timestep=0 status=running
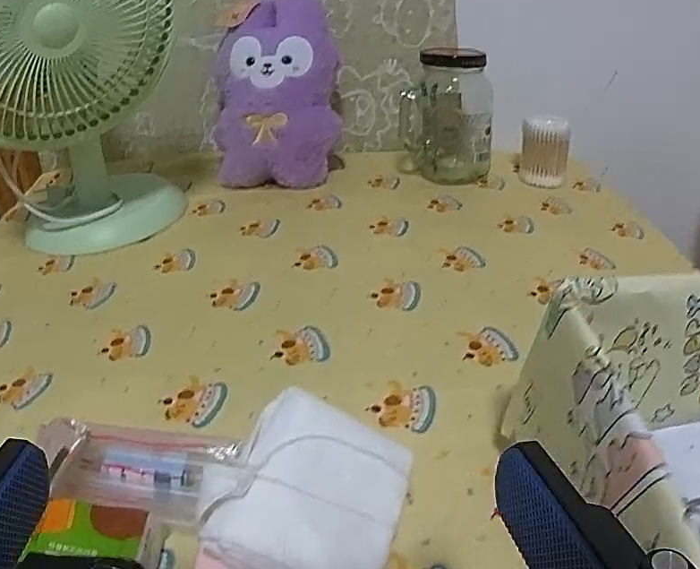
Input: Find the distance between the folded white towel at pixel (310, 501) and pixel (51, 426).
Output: Approximately 121 mm
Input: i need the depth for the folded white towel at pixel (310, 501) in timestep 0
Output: Approximately 197 mm
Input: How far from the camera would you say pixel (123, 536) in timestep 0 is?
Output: Approximately 189 mm
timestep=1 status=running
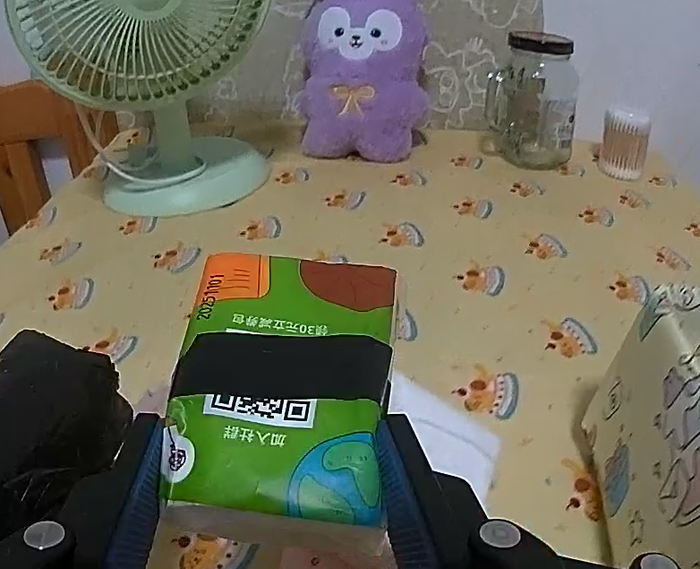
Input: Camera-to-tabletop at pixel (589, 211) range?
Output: Approximately 478 mm
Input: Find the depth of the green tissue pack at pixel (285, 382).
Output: Approximately 116 mm
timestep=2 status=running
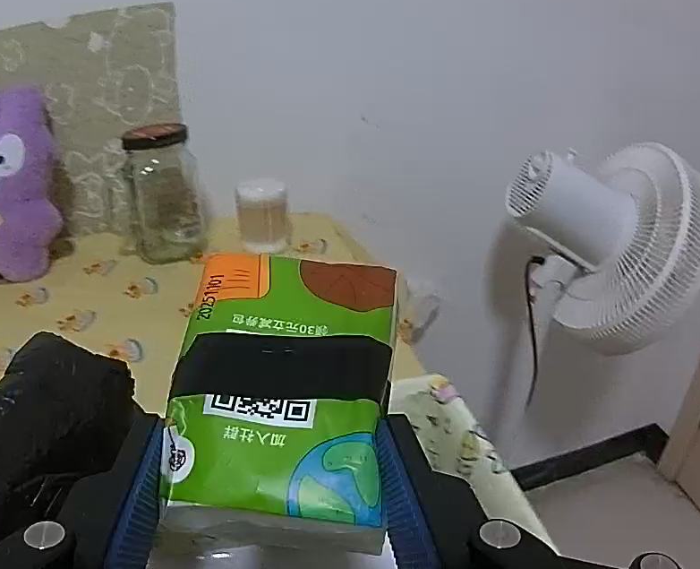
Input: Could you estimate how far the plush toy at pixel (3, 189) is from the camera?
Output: Approximately 491 mm
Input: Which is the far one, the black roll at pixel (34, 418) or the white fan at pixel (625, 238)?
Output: The white fan
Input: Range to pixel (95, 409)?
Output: Approximately 117 mm
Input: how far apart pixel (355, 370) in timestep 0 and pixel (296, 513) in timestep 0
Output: Approximately 135 mm
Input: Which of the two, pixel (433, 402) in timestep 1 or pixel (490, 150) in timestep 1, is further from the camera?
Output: Pixel (490, 150) in timestep 1
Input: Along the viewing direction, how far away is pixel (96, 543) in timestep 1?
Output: Approximately 70 mm
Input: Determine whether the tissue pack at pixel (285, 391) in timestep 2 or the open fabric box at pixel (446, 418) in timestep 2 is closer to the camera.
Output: The tissue pack
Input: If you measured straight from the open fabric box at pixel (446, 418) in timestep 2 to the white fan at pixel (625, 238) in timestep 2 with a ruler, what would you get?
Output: Approximately 510 mm
